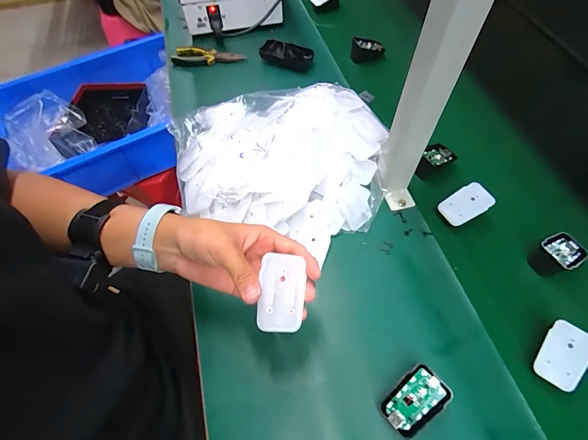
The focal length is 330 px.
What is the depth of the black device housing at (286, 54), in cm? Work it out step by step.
Opposite edges: (259, 48), (313, 62)
Real size across the view ≈ 11.5 cm
Apparent size = sqrt((313 - 259)^2 + (62 - 48)^2) = 56 px
Distance from the camera = focal length * real size / apparent size = 330 * 11.5 / 56 = 67.8 cm
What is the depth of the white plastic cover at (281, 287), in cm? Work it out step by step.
Opposite edges: (284, 254), (279, 333)
Real size across the view ≈ 7.3 cm
Apparent size = sqrt((284 - 279)^2 + (333 - 254)^2) = 79 px
Distance from the camera = focal length * real size / apparent size = 330 * 7.3 / 79 = 30.5 cm
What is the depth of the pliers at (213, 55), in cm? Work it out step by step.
Opposite edges: (171, 57), (247, 57)
Real size across the view ≈ 16.2 cm
Apparent size = 247 - 171 = 76 px
Distance from the camera = focal length * real size / apparent size = 330 * 16.2 / 76 = 70.3 cm
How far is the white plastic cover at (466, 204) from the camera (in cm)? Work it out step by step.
Opposite edges: (445, 219), (486, 190)
Real size across the view ≈ 7.3 cm
Apparent size = sqrt((486 - 445)^2 + (219 - 190)^2) = 50 px
Distance from the camera = focal length * real size / apparent size = 330 * 7.3 / 50 = 48.2 cm
